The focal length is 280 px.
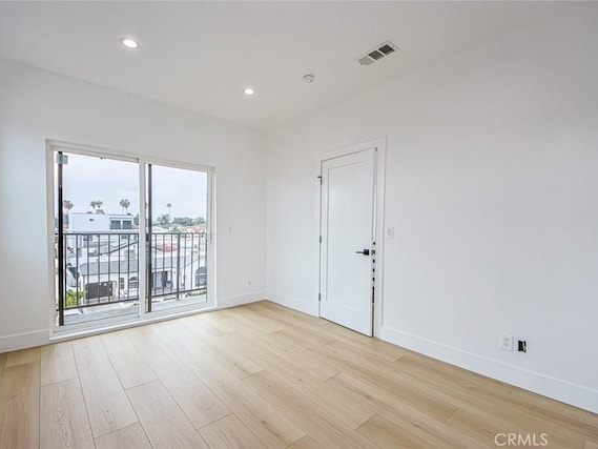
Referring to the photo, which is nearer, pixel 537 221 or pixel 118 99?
pixel 537 221

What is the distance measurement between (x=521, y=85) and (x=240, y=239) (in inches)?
144

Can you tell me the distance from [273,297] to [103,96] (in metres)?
3.49

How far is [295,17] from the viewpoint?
2.07 metres

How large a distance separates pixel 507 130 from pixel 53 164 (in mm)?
4311

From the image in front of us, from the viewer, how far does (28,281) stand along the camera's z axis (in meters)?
2.69

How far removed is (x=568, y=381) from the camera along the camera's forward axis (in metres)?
2.00

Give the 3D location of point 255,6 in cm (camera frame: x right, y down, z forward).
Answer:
(-31, -155, 197)

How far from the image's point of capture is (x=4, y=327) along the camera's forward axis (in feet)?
8.47

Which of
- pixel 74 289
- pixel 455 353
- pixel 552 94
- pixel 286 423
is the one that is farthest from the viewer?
pixel 74 289

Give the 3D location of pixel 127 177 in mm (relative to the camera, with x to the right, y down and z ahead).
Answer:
(-2114, -583, 3366)

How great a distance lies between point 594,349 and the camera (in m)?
1.92

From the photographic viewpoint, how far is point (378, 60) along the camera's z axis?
2.62 meters

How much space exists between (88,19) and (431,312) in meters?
3.80

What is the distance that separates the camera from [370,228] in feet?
10.4

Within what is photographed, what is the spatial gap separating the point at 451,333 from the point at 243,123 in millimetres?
3765

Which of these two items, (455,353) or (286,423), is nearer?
(286,423)

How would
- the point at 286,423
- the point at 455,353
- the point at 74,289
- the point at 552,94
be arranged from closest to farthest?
1. the point at 286,423
2. the point at 552,94
3. the point at 455,353
4. the point at 74,289

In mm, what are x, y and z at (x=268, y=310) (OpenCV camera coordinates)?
(-451, 1259, 4042)

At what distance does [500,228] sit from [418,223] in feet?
2.19

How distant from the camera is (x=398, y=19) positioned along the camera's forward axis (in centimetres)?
210

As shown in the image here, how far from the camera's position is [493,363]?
91.0 inches

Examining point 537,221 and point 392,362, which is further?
point 392,362
